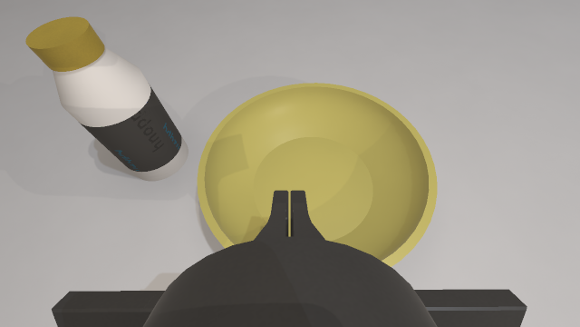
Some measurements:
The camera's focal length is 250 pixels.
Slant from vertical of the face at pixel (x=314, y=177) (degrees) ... 90°
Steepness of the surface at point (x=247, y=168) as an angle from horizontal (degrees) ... 35°
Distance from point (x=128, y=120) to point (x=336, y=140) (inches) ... 6 inches
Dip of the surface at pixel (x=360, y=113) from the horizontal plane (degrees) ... 56°
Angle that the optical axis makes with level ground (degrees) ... 56°
